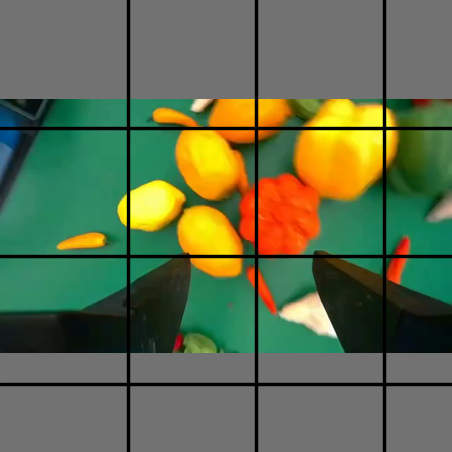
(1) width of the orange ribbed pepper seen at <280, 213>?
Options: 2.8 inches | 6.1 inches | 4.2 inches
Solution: 2.8 inches
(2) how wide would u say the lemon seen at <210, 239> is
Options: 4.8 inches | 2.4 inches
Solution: 2.4 inches
